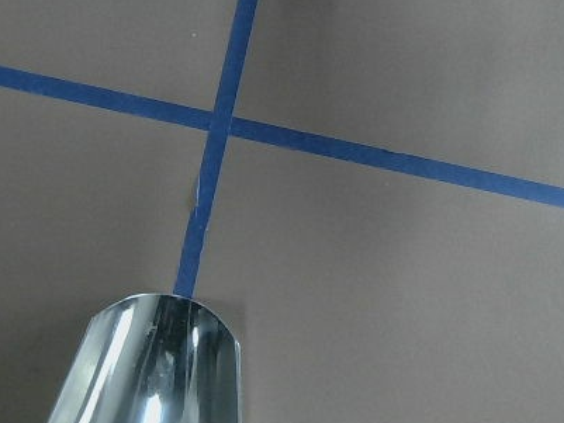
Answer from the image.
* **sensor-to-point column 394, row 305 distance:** 33.4 cm
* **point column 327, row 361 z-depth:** 33.1 cm
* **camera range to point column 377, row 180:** 33.4 cm
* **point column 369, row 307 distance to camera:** 33.3 cm
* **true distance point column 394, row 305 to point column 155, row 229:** 12.7 cm
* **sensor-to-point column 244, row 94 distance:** 32.8 cm
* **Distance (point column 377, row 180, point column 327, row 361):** 9.5 cm
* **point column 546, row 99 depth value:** 34.2 cm
